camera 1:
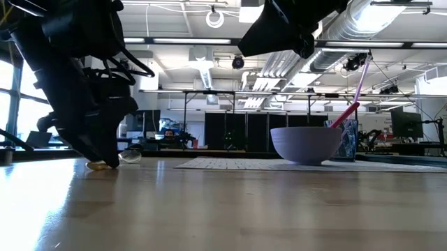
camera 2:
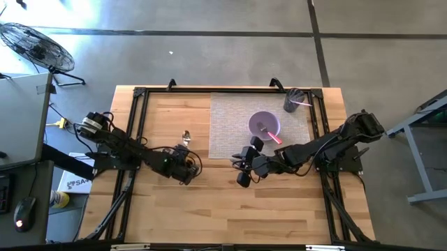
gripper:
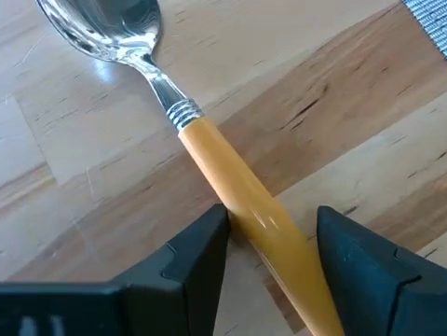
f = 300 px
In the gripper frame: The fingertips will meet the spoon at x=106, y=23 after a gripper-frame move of 2 inches left, 3 inches up and 1 inch forward.
